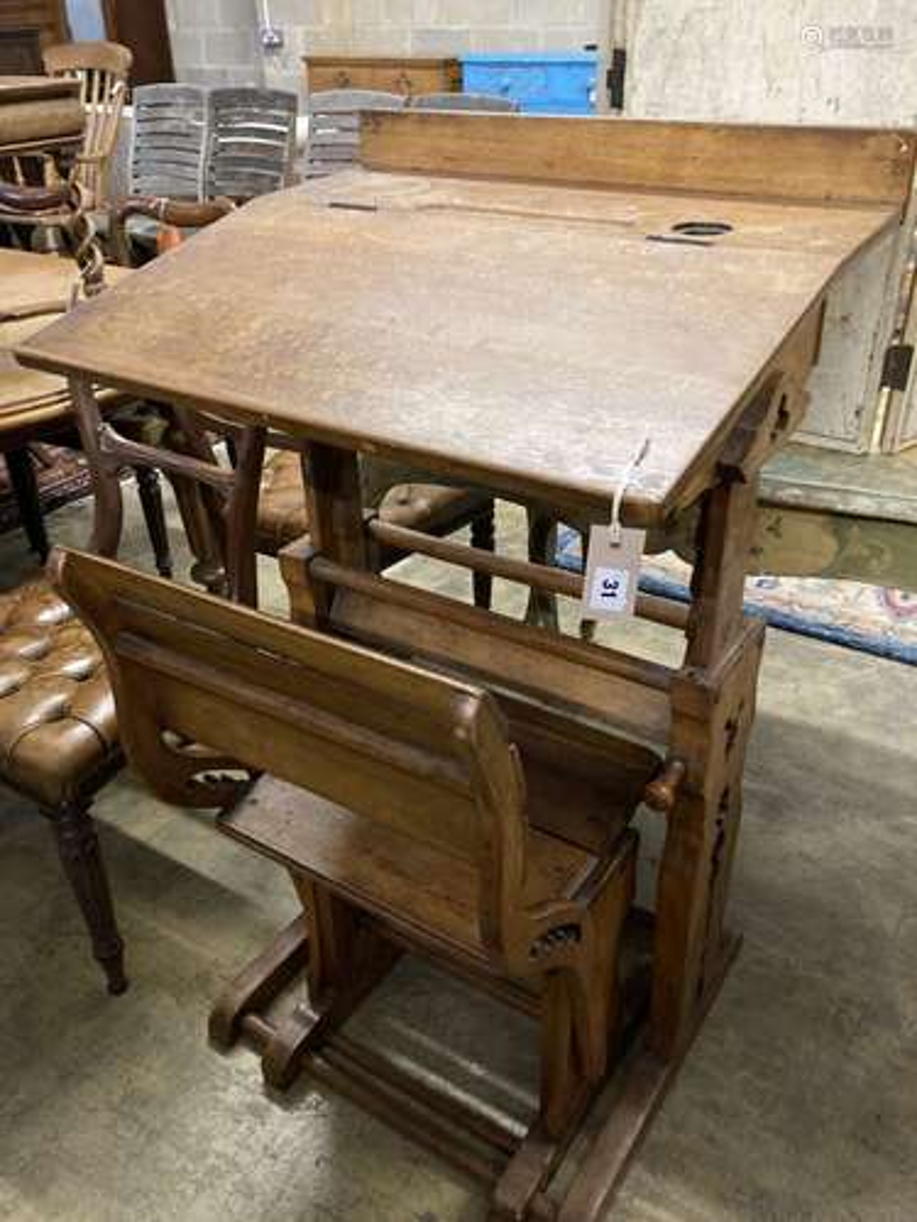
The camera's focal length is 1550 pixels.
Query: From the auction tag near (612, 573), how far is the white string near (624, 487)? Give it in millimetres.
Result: The distance is about 92 millimetres.
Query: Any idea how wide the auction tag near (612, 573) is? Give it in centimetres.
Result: Looks like 3.8 centimetres.
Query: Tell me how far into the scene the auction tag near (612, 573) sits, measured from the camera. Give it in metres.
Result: Its depth is about 1.133 metres.
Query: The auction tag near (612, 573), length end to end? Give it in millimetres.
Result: Approximately 64 millimetres.
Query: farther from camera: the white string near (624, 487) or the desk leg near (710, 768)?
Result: It would be the desk leg.
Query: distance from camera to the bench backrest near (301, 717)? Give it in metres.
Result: Around 1.136 metres.
